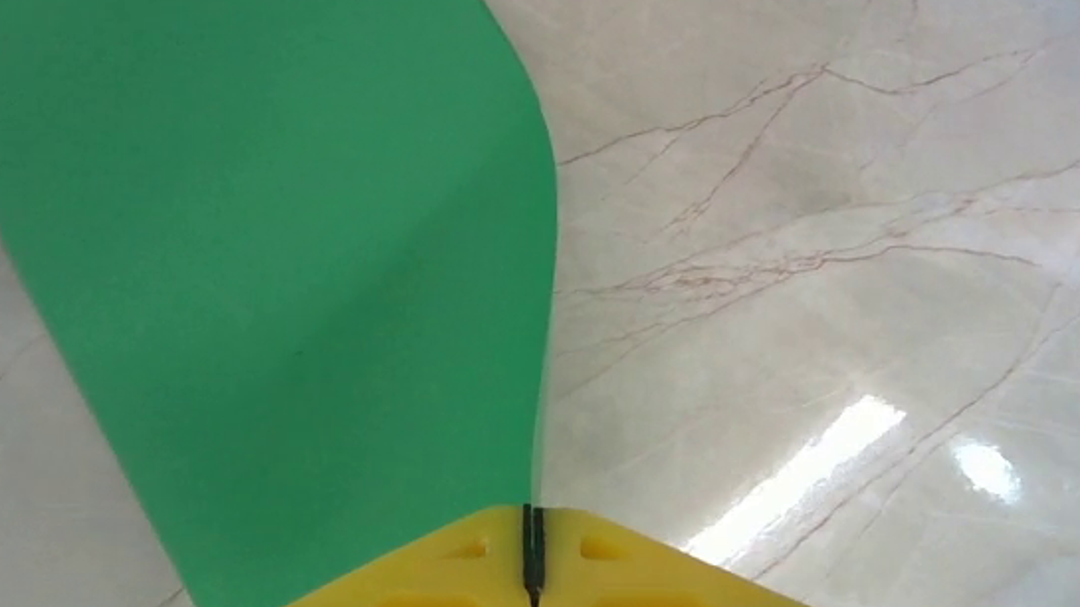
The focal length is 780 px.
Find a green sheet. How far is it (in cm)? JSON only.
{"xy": [230, 96], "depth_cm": 14.2}
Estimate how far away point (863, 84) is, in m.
0.153
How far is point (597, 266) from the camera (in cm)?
14.6
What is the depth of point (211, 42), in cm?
14.2
